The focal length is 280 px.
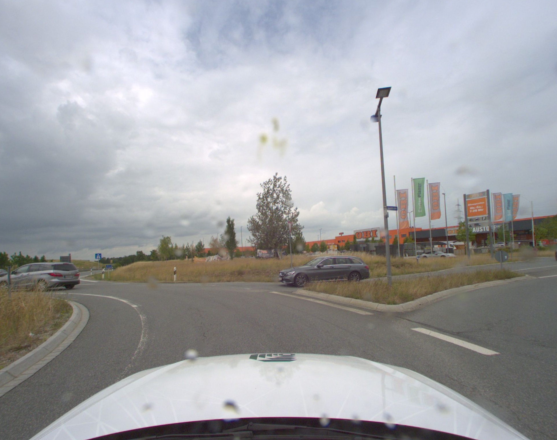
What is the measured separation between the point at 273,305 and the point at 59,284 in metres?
13.1

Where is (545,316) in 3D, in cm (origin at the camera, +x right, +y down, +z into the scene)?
(592, 213, 627)

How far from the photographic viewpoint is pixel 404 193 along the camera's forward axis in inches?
1225

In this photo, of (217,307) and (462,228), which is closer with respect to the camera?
(217,307)

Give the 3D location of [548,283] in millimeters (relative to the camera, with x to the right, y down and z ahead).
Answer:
(11088, 2594, 11729)

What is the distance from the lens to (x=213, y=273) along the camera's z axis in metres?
21.3

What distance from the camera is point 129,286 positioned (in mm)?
16385

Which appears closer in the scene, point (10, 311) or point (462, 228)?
point (10, 311)

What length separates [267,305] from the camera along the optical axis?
312 inches

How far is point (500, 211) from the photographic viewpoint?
4520 cm

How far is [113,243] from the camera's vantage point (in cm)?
4314

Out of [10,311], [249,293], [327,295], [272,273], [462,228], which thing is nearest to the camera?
[10,311]

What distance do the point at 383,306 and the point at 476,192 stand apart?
99.5 ft

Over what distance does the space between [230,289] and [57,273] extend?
9.89m

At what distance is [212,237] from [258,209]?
36428mm

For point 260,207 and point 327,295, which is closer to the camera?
point 327,295

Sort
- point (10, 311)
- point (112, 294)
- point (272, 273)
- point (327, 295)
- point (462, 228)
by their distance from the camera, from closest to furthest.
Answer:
point (10, 311)
point (327, 295)
point (112, 294)
point (272, 273)
point (462, 228)

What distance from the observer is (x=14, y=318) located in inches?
207

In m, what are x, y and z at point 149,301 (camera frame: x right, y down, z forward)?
(-4.58, 2.84, 9.45)

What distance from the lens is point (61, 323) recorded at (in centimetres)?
587

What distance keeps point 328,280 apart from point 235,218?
30943 millimetres

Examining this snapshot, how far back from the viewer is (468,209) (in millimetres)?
31555

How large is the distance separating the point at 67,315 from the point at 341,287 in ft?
27.4
